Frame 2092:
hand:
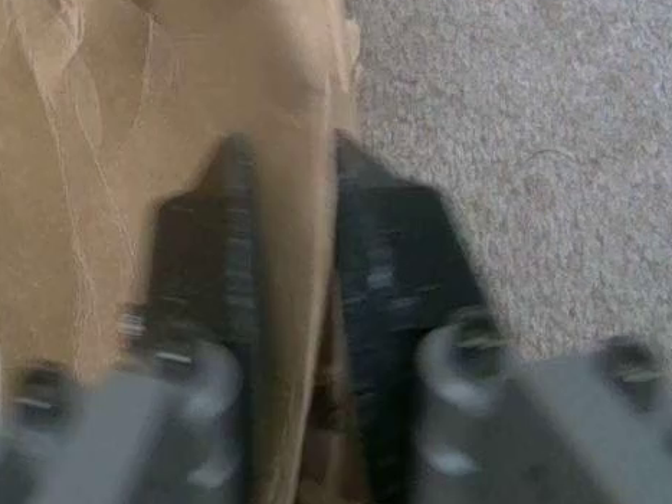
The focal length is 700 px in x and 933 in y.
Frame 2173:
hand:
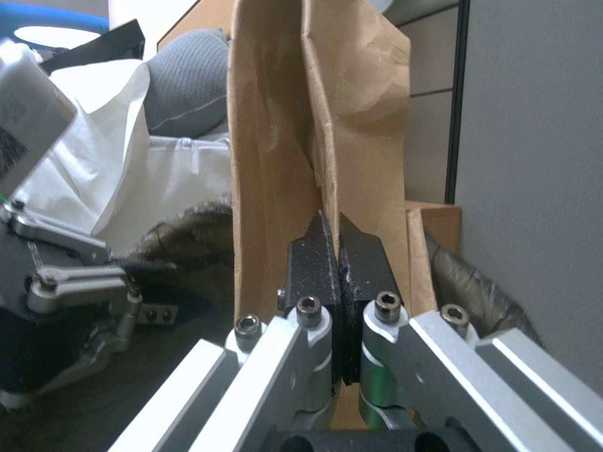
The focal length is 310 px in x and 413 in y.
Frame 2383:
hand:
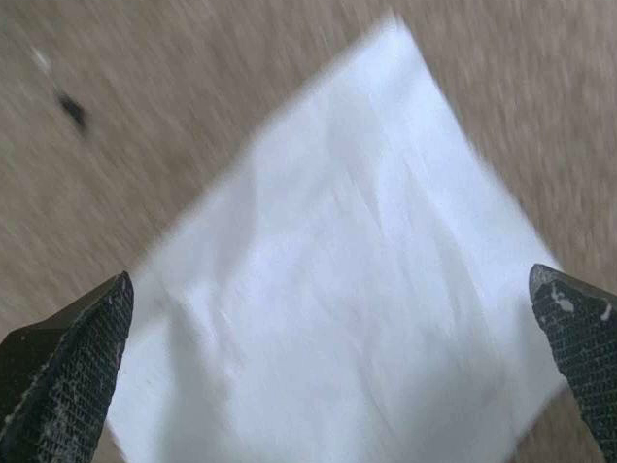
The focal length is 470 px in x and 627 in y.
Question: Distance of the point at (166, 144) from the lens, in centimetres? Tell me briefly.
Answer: Looks like 16.1 cm.

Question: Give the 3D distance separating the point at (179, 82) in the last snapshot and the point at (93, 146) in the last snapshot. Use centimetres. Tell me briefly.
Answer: They're about 3.4 cm apart.

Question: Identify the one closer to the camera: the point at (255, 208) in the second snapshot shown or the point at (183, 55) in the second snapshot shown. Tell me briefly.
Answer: The point at (255, 208) in the second snapshot shown.

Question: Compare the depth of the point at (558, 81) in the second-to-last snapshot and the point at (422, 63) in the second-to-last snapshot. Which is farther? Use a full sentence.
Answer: My answer is the point at (422, 63) in the second-to-last snapshot.

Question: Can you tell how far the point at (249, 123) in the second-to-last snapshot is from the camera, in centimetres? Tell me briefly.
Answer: Roughly 16.7 cm.

